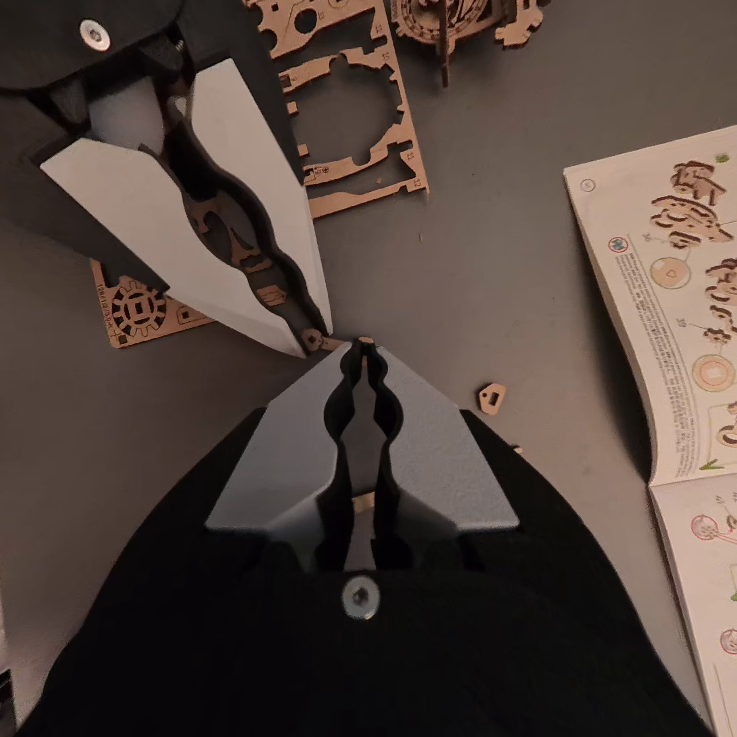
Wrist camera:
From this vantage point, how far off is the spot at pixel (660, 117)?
Maybe 155 mm.
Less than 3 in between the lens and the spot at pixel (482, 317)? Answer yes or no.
No.
